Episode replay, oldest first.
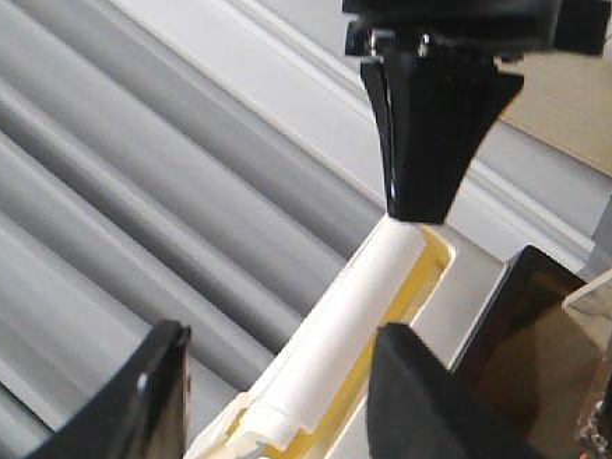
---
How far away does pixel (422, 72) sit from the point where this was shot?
From the lens, pixel (422, 72) is about 10.1 in away.
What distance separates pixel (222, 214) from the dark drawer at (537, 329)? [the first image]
The dark drawer at (537, 329) lies at a distance from pixel (222, 214) of about 26.4 in.
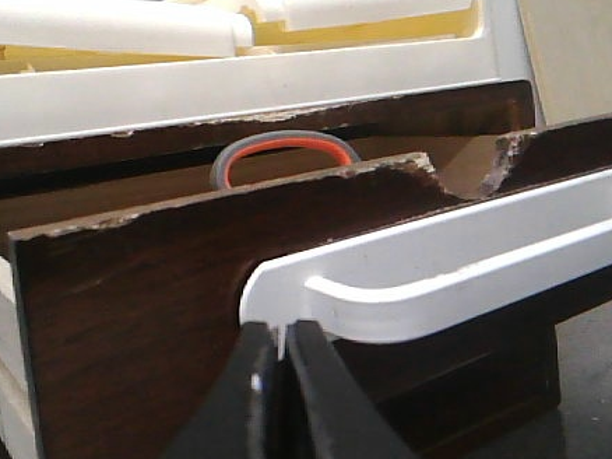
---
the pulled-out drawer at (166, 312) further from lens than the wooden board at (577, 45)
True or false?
false
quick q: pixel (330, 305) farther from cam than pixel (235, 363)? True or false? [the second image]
true
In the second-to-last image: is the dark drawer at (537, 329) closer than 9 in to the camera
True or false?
false
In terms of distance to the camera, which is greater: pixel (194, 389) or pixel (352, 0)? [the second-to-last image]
Out of pixel (194, 389) and pixel (352, 0), the one further from the camera is pixel (194, 389).
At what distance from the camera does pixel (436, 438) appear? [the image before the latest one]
The estimated depth of pixel (436, 438) from the camera is 3.3 in.
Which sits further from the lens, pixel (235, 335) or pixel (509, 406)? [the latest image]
Looking at pixel (509, 406) and pixel (235, 335), the one further back is pixel (509, 406).
